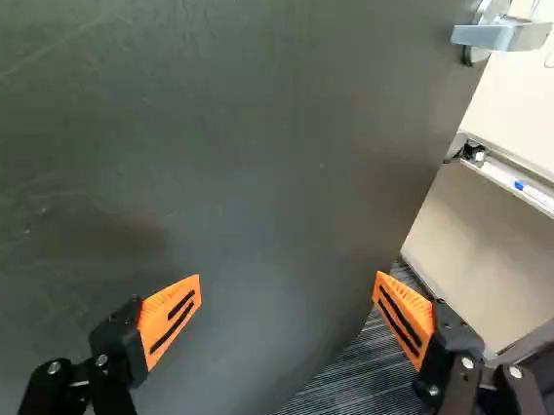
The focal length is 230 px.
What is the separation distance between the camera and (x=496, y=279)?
0.80m

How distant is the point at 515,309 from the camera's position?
739 millimetres

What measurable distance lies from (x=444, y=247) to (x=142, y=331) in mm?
1209

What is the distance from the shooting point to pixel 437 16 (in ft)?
0.79

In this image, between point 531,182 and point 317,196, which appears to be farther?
point 531,182

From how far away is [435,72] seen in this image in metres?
0.29

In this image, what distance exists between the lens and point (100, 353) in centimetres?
9.8

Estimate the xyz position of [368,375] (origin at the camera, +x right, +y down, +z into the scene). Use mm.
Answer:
(346, 640, 823)

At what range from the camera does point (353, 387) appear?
79.4 cm

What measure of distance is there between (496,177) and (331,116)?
72.0 cm

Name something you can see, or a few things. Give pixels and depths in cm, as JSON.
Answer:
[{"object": "pen", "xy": [536, 194], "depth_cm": 57.2}]

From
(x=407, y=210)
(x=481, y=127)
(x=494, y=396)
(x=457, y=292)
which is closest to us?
(x=494, y=396)

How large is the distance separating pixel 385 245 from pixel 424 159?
8.11 inches

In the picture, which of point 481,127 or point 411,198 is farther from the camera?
point 481,127

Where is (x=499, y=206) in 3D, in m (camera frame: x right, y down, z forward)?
(0.751, -0.005, 0.762)

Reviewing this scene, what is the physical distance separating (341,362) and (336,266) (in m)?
0.69

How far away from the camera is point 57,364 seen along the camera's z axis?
0.10m

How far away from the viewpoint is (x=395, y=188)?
1.292ft
